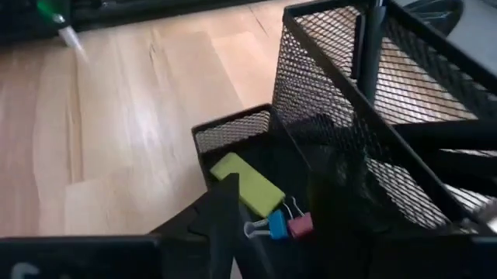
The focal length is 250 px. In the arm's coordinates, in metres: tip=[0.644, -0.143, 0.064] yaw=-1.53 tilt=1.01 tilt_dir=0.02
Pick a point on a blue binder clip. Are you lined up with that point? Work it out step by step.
Blue binder clip: at (276, 222)
Where the gripper would land if lowered vertically: (269, 223)
Offset right in the picture: about 0.005 m
Offset up in the picture: about 0.000 m
Picture right, in the arm's axes = (cos(yaw), sin(yaw)) = (cos(-1.53), sin(-1.53)) = (0.041, -0.999)
Picture up, in the arm's axes = (-sin(yaw), cos(yaw)) = (0.999, 0.041)
Move = offset right * picture right + offset up * picture up = 0.005 * (0.041, -0.999) + 0.000 * (0.999, 0.041) = (0.000, -0.005) m
New position = tip + move = (0.644, -0.143) + (0.000, -0.005) = (0.644, -0.148) m
Distance to move = sqrt(0.000^2 + (-0.005)^2) = 0.005 m
Lined up (within 0.02 m)? 0.005 < 0.02, so yes
